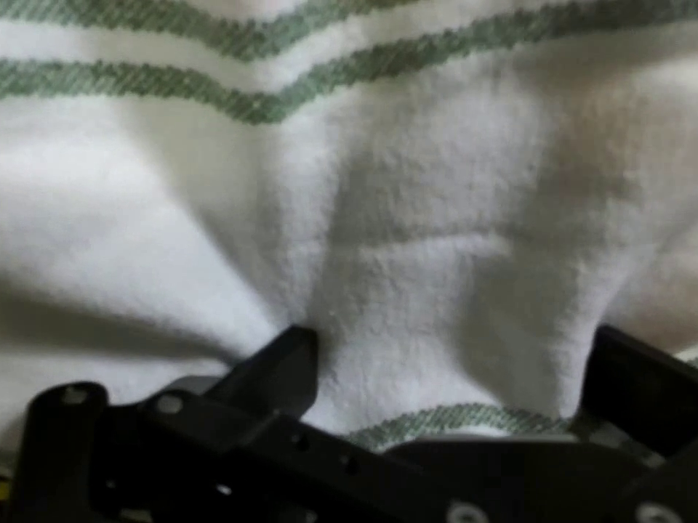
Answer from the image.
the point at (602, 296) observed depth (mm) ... 121
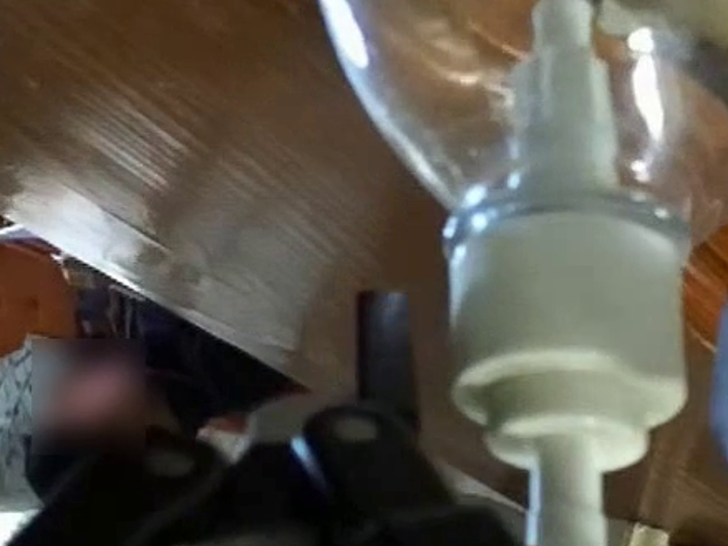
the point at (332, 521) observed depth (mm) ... 116
